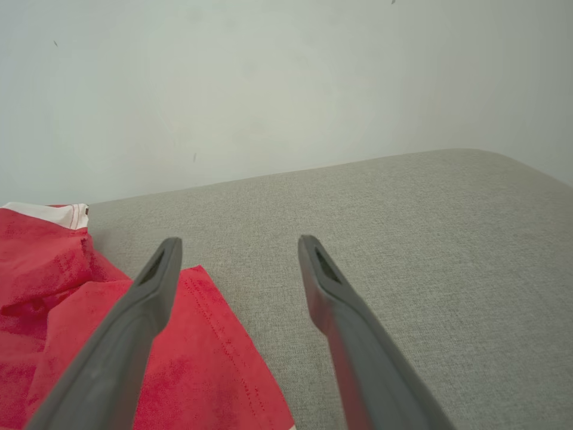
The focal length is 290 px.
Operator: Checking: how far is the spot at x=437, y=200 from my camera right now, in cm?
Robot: 31.9cm.
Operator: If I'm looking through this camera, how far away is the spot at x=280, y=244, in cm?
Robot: Estimated at 27.3cm.
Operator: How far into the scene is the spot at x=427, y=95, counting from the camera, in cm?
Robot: Roughly 54.6cm.
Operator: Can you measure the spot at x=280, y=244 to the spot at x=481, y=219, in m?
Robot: roughly 0.184m
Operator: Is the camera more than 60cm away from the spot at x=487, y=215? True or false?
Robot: false
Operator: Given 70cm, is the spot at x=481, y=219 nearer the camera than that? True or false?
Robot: true
